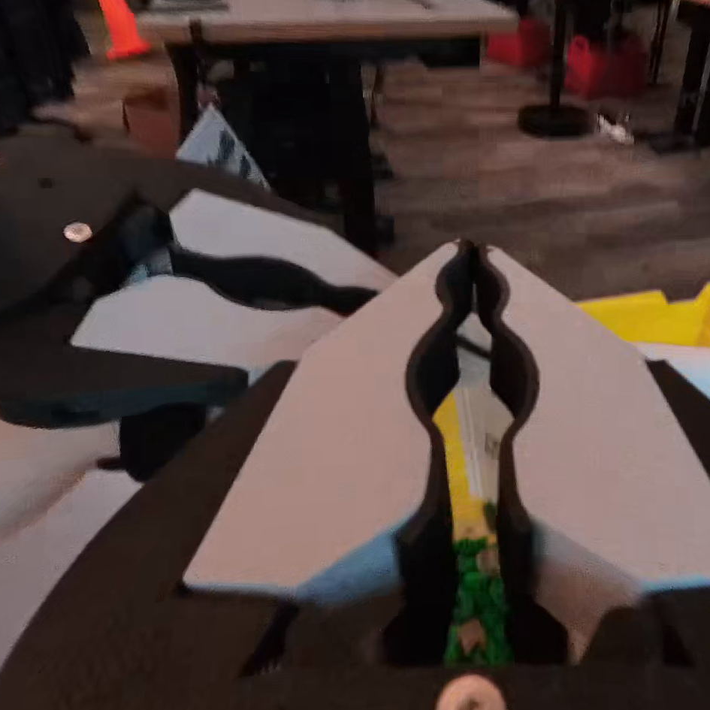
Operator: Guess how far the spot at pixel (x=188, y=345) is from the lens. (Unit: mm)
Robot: The camera is 156 mm from the spot at pixel (x=188, y=345).
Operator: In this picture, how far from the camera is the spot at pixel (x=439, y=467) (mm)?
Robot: Its depth is about 79 mm.
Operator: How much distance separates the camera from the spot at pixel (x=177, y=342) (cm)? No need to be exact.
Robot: 16 cm or so.
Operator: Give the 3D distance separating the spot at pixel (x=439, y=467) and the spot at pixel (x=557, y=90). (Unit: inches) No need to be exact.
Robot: ~123 in
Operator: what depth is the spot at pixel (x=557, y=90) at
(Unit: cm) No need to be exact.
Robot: It's 272 cm away.
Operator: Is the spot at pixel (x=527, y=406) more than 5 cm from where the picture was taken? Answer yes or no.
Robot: yes
